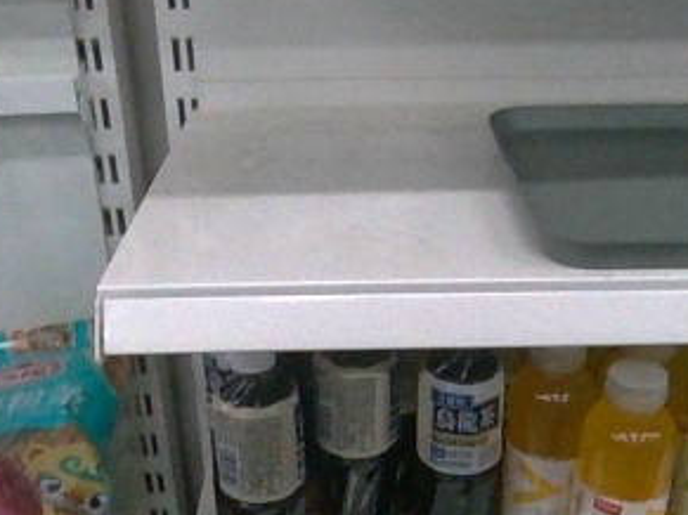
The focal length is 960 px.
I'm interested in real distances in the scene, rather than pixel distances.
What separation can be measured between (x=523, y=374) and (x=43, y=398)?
0.39 metres

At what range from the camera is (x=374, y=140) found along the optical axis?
0.73m

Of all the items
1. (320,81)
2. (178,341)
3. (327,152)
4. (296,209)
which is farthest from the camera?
(320,81)

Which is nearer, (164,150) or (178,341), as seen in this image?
(178,341)

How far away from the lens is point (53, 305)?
899 mm

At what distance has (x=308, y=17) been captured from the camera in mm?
794

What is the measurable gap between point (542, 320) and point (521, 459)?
0.762ft

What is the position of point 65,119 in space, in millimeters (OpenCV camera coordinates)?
(-237, -116, 830)

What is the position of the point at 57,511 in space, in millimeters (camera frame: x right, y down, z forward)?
(-201, 178, 659)

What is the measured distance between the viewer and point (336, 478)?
70.8 cm

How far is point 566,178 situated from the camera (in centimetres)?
63.5

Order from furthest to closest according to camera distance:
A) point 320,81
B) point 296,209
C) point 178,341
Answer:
point 320,81 > point 296,209 > point 178,341

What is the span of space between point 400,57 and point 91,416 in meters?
0.39

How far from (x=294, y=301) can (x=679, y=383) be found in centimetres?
33.1

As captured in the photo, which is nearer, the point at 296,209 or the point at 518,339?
the point at 518,339

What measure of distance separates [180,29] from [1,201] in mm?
226

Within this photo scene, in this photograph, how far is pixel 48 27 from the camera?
796mm

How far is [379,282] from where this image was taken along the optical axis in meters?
0.51

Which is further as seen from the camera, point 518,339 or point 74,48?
point 74,48

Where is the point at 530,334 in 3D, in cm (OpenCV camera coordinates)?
(9.7, 4.0, 49.6)

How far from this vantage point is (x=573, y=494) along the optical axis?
67.3 centimetres

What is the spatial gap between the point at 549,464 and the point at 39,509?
0.36m

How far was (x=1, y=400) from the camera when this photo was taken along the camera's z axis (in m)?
0.78
